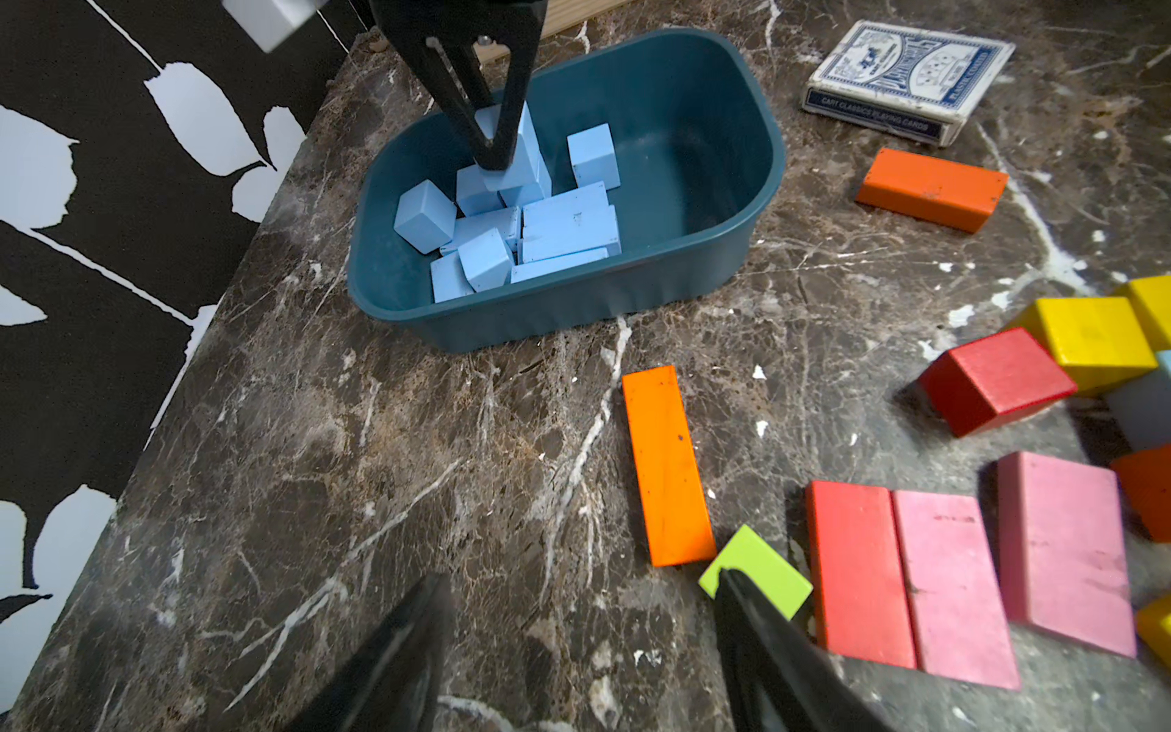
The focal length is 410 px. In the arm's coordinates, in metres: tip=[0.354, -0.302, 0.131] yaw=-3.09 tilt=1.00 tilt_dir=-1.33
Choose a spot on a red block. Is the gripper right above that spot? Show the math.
Red block: at (994, 379)
Spot straight below the gripper: (645, 589)
Offset right in the image ≈ 0.151 m
Offset up in the image ≈ 0.068 m
Image right, in the arm's axes = (cos(yaw), sin(yaw)) = (cos(-3.09), sin(-3.09)) = (-0.999, -0.052)
Image up, in the arm's axes = (-sin(yaw), cos(yaw)) = (0.052, -0.999)
Move = offset right × image right + offset up × image up = 0.151 × (-0.999, -0.052) + 0.068 × (0.052, -0.999) = (-0.147, -0.076) m
Goal = tip + move = (0.354, -0.302) + (-0.147, -0.076) = (0.207, -0.378) m
Distance to move = √((-0.147)² + (-0.076)²) = 0.165 m
Lined up (within 0.02 m)? 0.165 ≥ 0.02, so no
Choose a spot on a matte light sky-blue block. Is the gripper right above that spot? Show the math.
Matte light sky-blue block: at (424, 217)
Spot straight below the gripper: (645, 589)
Offset right in the image ≈ -0.124 m
Offset up in the image ≈ 0.209 m
Image right, in the arm's axes = (cos(yaw), sin(yaw)) = (cos(-3.09), sin(-3.09)) = (-0.999, -0.052)
Image up, in the arm's axes = (-sin(yaw), cos(yaw)) = (0.052, -0.999)
Move = offset right × image right + offset up × image up = -0.124 × (-0.999, -0.052) + 0.209 × (0.052, -0.999) = (0.135, -0.202) m
Goal = tip + move = (0.354, -0.302) + (0.135, -0.202) = (0.489, -0.504) m
Distance to move = √(0.135² + (-0.202)²) = 0.243 m
Lined up (within 0.02 m)? 0.243 ≥ 0.02, so no
